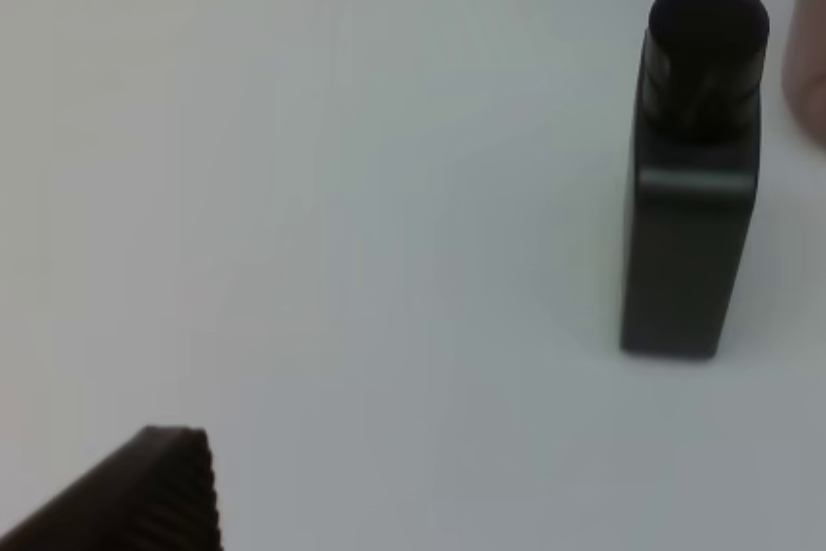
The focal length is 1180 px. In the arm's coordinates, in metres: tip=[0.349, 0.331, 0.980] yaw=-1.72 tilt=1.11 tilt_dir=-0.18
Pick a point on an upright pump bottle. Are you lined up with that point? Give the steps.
Upright pump bottle: pixel (690, 199)
Where the gripper would land if lowered straight down: below the picture
Offset right in the picture ≈ 0.041 m
Offset up in the picture ≈ 0.141 m
Picture right, in the arm's axes = (cos(yaw), sin(yaw)) = (cos(-1.72), sin(-1.72)) = (-0.149, -0.989)
Picture up, in the arm's axes = (-sin(yaw), cos(yaw)) = (0.989, -0.149)
Move = offset right * picture right + offset up * picture up = 0.041 * (-0.149, -0.989) + 0.141 * (0.989, -0.149) = (0.133, -0.062) m
New position = tip + move = (0.349, 0.331) + (0.133, -0.062) = (0.482, 0.269) m
Length of the move = sqrt(0.133^2 + (-0.062)^2) = 0.147 m
Lined up (within 0.02 m)? 0.147 >= 0.02, so no
